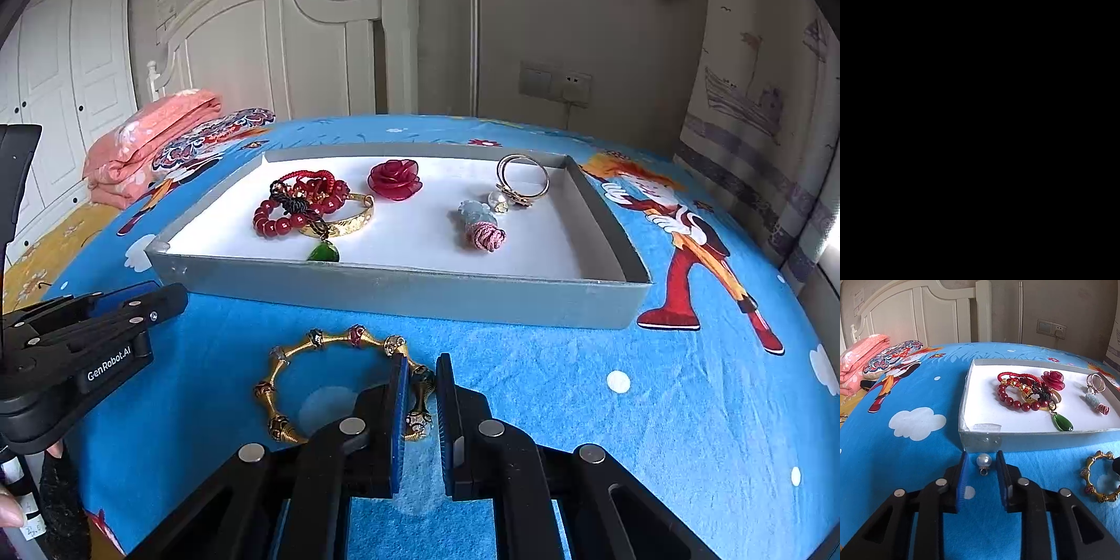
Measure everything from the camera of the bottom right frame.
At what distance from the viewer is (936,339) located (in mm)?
792

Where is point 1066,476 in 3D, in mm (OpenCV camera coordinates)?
(85, 55, 111)

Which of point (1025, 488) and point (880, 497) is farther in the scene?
point (880, 497)

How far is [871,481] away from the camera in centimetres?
10.9

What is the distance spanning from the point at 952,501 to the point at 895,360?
0.654 metres

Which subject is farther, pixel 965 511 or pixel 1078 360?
pixel 1078 360

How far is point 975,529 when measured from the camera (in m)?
0.085

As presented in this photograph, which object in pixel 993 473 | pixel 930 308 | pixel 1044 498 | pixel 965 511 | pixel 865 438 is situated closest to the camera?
pixel 1044 498

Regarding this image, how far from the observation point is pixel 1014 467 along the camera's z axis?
0.094 meters

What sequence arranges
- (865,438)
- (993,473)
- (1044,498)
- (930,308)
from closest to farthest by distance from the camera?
(1044,498), (993,473), (865,438), (930,308)

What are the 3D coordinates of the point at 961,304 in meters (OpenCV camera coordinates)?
(-0.108, -0.663, 0.599)

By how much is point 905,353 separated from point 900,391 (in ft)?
1.438

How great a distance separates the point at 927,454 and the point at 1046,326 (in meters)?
0.854

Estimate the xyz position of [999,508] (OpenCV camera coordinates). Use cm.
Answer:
(1.5, 7.3, 9.7)

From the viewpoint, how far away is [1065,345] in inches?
24.90

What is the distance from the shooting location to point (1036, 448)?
0.130 meters

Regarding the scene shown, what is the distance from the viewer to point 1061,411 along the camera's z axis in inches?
6.86

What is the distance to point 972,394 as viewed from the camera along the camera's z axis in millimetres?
194

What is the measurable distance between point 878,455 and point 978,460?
123mm

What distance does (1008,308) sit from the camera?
0.592 metres

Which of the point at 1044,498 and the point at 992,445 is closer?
the point at 1044,498

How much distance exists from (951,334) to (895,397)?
2.370 ft

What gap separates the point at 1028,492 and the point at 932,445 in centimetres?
11.3
